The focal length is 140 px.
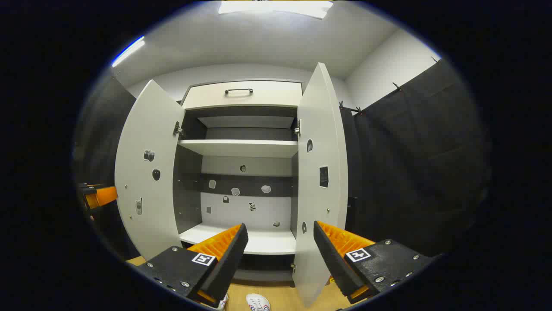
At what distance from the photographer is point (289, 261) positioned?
51.5cm

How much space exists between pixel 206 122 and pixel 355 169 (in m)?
1.042

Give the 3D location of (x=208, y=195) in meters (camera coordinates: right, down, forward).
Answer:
(-0.375, 0.227, 0.669)

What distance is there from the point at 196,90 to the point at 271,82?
0.397 metres

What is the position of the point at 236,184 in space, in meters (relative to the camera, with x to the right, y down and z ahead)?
(-0.212, 0.154, 0.698)

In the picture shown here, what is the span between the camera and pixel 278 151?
62.2cm

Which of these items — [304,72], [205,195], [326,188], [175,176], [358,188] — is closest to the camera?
[326,188]

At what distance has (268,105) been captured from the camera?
55.1 cm

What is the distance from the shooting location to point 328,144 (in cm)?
24.3

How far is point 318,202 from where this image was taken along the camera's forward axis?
0.272 meters

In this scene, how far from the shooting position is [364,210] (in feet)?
2.829

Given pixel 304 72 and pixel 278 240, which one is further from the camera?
pixel 304 72

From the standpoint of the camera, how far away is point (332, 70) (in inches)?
75.45

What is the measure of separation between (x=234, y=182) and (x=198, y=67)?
8.468 feet

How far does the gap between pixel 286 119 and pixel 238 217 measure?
0.637 metres

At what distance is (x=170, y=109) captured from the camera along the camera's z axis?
39.7cm
